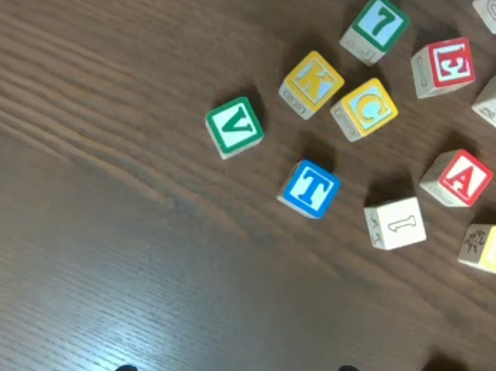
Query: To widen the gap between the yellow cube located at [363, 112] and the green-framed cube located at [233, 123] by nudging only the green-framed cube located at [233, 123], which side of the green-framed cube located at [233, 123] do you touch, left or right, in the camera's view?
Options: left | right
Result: right
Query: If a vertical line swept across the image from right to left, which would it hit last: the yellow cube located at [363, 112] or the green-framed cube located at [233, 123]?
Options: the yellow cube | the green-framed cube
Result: the green-framed cube
